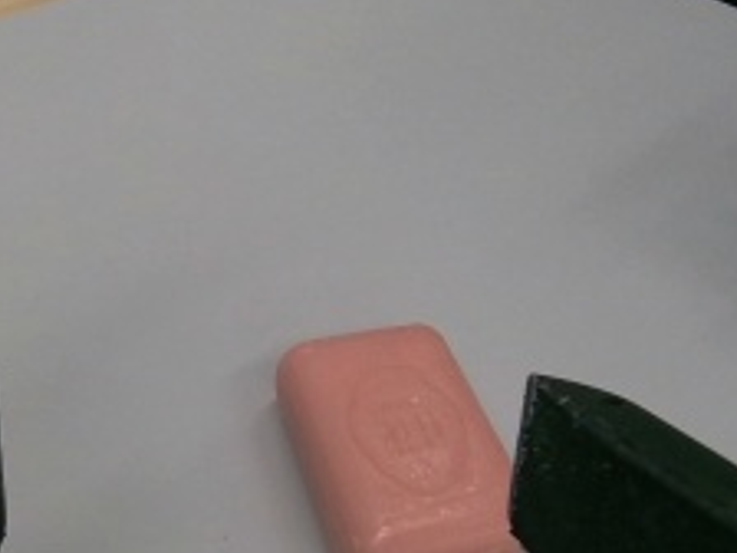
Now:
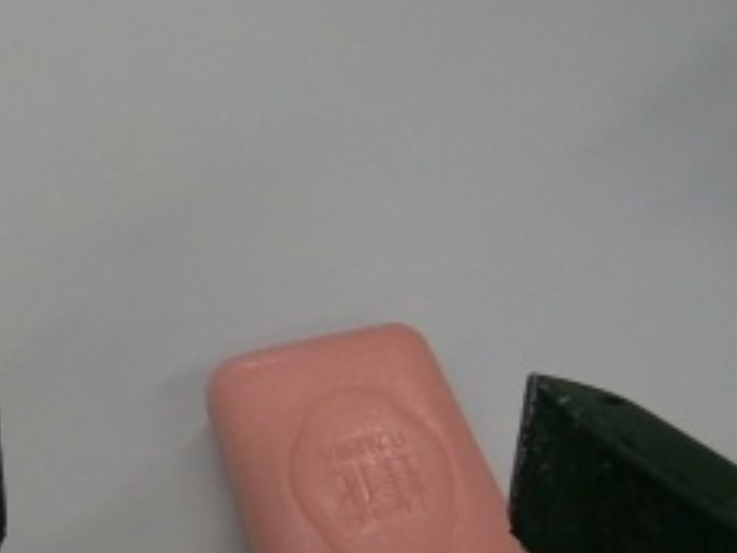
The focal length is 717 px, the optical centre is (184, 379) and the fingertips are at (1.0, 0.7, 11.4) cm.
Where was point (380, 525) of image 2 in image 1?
[414, 456]
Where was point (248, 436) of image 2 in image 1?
[314, 396]
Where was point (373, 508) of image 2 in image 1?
[409, 445]
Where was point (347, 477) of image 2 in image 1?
[389, 425]
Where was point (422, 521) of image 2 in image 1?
[445, 455]
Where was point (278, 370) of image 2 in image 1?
[334, 352]
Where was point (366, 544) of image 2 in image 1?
[405, 469]
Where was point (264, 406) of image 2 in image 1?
[326, 376]
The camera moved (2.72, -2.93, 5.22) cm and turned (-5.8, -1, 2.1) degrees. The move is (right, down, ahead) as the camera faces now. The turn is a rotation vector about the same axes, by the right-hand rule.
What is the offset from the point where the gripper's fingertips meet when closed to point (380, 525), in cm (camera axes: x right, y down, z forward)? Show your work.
Match in image 1: (414, 456)
Lens distortion: small
Corrected for the turn = (414, 456) rotated by (5.8, 1, -2.1) degrees = (428, 375)
Parallax in y = 375 − 525 = -150 px
Pixels from centre = 375 − 379 = -4 px
Depth = (focal length × move down − pixels from centre × move ahead) ÷ parallax = (717 × (-2.93) − (-4) × 5.22) ÷ (-150) = (-2100.81 − (-20.88)) ÷ (-150) = -2079.93 ÷ (-150) = 13.9 cm
Right of the camera = (x − centre x) × depth ÷ focal length = (380 − 184) × 13.9 ÷ 717 = 3.8 cm
Down from the camera = (y − centre y) × depth ÷ focal length = (525 − 379) × 13.9 ÷ 717 = 2.8 cm
Offset = (right, down, depth) − fingertips = (3.8, 2.8, 13.9) − (1.0, 0.7, 11.4) = (2.8, 2.1, 2.5) cm
Would the fingertips close on that exact spot? no
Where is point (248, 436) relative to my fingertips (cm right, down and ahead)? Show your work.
Match in image 1: (314, 396)
Lens distortion: small
Corrected for the turn = (314, 396) rotated by (5.8, 1, -2.1) degrees = (327, 318)
Parallax in y = 318 − 436 = -118 px
Pixels from centre = 318 − 379 = -61 px
Depth = (focal length × move down − pixels from centre × move ahead) ÷ parallax = (717 × (-2.93) − (-61) × 5.22) ÷ (-118) = (-2100.81 − (-318.42)) ÷ (-118) = -1782.39 ÷ (-118) = 15.1 cm
Right of the camera = (x − centre x) × depth ÷ focal length = (248 − 184) × 15.1 ÷ 717 = 1.3 cm
Down from the camera = (y − centre y) × depth ÷ focal length = (436 − 379) × 15.1 ÷ 717 = 1.2 cm
Offset = (right, down, depth) − fingertips = (1.3, 1.2, 15.1) − (1.0, 0.7, 11.4) = (0.3, 0.5, 3.7) cm
Would the fingertips close on that exact spot? no
